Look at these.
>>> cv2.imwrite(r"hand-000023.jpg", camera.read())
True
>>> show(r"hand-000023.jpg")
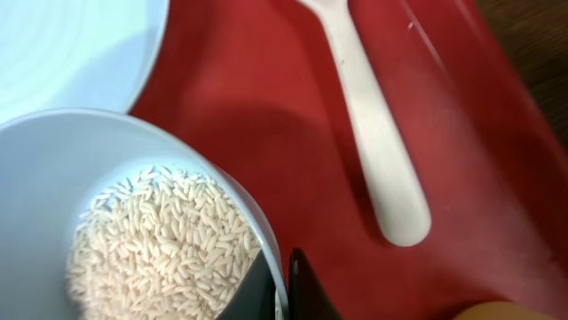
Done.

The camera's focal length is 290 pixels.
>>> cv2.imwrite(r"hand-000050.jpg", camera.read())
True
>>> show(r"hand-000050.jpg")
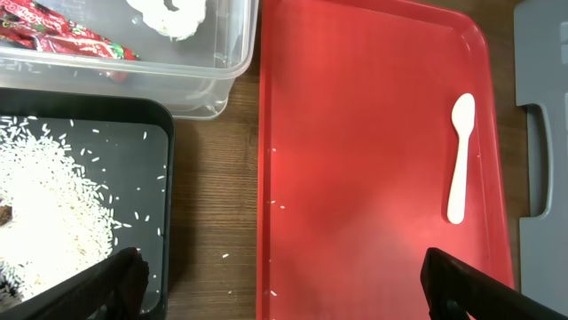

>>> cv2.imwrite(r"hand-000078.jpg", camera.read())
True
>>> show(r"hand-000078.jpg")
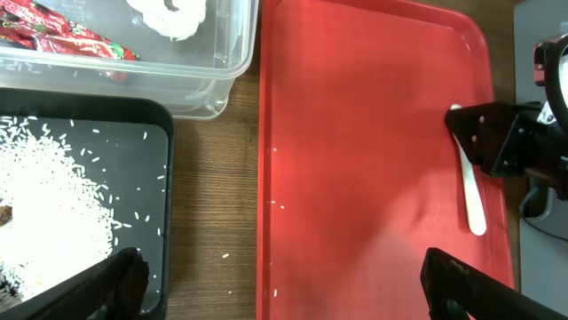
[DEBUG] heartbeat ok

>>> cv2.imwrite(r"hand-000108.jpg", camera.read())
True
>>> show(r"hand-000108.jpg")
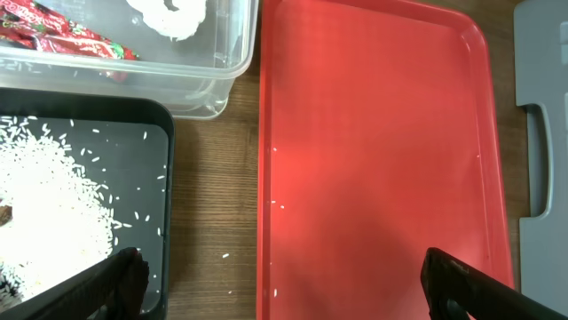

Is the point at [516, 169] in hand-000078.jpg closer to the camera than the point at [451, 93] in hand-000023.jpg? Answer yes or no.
no
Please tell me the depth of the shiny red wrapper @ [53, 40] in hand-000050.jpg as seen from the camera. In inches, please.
9.5 in
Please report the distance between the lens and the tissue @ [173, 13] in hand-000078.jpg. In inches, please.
10.4 in
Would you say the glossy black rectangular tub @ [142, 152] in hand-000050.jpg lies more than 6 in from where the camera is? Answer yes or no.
yes
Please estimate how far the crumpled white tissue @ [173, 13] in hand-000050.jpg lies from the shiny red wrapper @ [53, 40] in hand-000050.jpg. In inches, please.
4.0 in
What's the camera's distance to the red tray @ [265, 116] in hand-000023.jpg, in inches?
5.0 in
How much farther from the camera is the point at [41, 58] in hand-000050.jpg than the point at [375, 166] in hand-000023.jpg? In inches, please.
1.7 in
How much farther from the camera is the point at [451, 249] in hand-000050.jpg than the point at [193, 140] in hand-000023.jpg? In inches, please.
7.9 in
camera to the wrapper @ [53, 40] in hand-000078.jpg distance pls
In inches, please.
9.5 in
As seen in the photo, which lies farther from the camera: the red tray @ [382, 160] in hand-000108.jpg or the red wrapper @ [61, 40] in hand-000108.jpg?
the red tray
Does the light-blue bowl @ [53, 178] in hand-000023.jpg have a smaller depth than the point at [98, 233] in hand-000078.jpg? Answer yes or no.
yes
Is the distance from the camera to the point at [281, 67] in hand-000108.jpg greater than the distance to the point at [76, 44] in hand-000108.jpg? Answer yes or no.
yes
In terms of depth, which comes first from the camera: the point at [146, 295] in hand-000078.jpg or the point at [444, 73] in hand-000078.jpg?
the point at [146, 295] in hand-000078.jpg
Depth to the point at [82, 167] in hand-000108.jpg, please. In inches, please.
9.7 in
